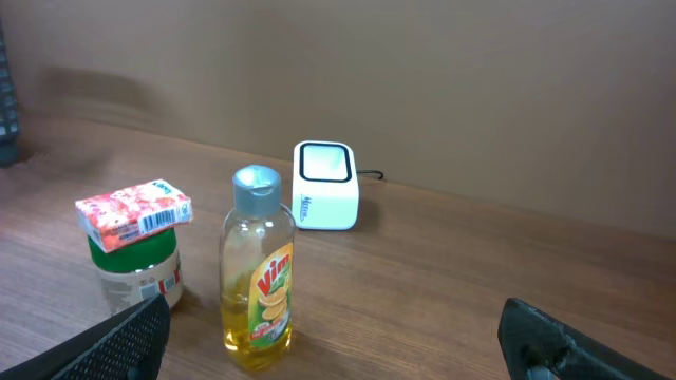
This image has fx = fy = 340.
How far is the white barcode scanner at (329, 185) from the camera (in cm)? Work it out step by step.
True size ≈ 8.7 cm
Opposite edges: (293, 185), (357, 185)
Size in pixels = 357 - 293 = 64 px
Depth = focal length · true size / size in pixels = 340 · 8.7 / 64 = 46.2 cm
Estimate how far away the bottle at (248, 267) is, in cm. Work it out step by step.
True size ≈ 5.0 cm
Opposite edges: (220, 267), (291, 269)
Size in pixels = √((291 - 220)² + (269 - 267)²) = 71 px
Depth = focal length · true size / size in pixels = 340 · 5.0 / 71 = 23.9 cm
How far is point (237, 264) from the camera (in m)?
0.23
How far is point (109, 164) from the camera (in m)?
0.60
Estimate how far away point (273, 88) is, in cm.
63.7
